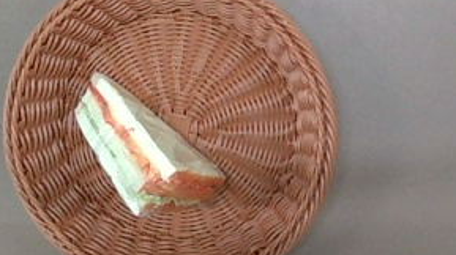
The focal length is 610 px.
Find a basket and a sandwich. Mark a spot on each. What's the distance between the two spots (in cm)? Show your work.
Basket: pixel (198, 43), depth ≈ 56.3 cm
Sandwich: pixel (155, 169), depth ≈ 47.0 cm
Offset across the image ≈ 11.1 cm
Depth offset = 56.3 - 47.0 = 9.3 cm
Distance = √(offset across the image² + depth offset²) = √(11.1² + 9.3²) = 14.5 cm
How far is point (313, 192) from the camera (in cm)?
54.4
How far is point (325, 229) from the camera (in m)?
0.604
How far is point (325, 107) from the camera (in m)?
0.532
